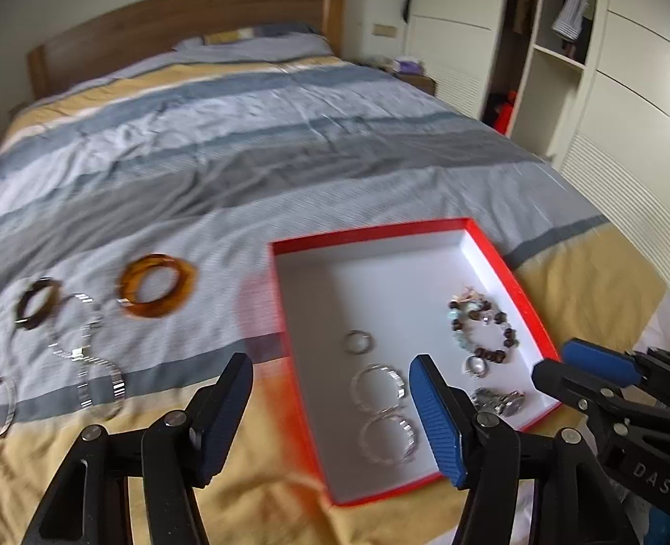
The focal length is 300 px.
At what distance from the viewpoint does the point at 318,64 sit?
1.069 metres

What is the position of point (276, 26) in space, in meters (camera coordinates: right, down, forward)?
(-0.298, -1.291, 1.184)

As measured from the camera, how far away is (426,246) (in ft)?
0.989

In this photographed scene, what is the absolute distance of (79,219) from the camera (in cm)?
31.8

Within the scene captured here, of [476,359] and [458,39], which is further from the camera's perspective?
[458,39]

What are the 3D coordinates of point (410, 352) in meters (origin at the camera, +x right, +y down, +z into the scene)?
(0.061, 0.063, 0.232)

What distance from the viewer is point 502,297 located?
25.8 cm

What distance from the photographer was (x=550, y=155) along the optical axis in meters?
1.373

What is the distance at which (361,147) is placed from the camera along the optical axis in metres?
0.464

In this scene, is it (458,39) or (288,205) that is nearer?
(288,205)

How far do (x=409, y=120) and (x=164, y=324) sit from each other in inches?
24.41

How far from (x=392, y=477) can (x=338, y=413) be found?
0.060 metres

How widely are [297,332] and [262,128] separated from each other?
17.44 inches

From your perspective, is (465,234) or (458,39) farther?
(458,39)

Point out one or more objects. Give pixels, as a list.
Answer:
- amber bangle (158, 285)

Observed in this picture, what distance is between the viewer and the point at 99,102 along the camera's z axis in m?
0.789

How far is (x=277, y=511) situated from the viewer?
0.144 m

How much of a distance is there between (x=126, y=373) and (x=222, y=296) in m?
0.110
